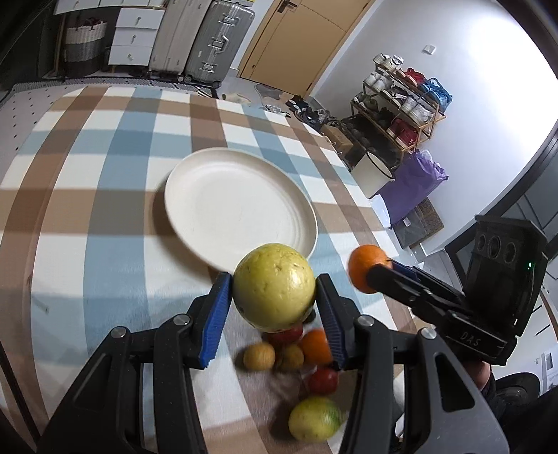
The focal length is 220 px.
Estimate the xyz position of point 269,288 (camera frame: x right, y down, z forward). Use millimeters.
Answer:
(-4, 30, 104)

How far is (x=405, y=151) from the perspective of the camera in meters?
1.280

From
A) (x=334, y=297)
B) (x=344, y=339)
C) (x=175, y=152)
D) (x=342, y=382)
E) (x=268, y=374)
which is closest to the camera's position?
(x=344, y=339)

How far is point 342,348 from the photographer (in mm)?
72

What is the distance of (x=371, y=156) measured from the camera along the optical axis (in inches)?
51.61

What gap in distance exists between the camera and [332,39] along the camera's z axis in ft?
5.561

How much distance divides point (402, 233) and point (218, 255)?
1.519 m

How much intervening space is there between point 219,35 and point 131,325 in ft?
5.733

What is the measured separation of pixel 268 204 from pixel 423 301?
23.4cm

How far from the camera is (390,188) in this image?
133.5cm

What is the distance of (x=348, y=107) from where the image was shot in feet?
6.286

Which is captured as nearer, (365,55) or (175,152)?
(175,152)

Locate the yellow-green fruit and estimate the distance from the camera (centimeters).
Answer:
(273,287), 10.4 centimeters

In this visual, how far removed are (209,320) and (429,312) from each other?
141 mm

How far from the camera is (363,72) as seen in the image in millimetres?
1696

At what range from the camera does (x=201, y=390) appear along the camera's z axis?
14.1cm

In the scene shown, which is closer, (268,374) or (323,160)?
(268,374)

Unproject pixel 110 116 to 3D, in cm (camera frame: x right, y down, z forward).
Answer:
(-28.5, -18.7, 25.6)
